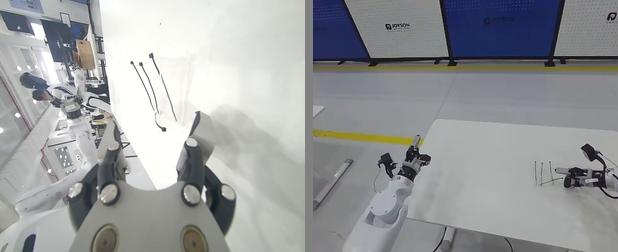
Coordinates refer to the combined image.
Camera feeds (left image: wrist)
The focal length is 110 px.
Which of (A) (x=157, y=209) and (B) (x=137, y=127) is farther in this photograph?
(B) (x=137, y=127)

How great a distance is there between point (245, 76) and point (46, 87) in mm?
2144

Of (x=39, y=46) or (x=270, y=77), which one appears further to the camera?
(x=39, y=46)

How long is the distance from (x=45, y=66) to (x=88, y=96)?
4.769 m

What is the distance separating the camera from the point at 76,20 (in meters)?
3.648

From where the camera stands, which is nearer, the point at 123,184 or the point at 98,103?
the point at 123,184

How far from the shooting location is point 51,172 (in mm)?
5103

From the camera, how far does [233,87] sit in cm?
9.9

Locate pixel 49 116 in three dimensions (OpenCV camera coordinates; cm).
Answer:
(-524.2, -23.0, 530.3)

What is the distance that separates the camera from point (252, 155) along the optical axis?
98 mm

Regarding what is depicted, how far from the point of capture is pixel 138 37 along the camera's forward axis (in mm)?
226

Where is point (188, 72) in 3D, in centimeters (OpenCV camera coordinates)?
(4.5, -6.3, 13.8)

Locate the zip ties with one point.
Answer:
[168,95]

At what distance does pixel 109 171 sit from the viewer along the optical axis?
0.227 ft

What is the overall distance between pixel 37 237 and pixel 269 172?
0.619 m

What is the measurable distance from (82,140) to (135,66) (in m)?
0.509

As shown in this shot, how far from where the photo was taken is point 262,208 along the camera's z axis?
9.9cm

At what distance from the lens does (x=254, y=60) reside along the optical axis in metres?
0.084
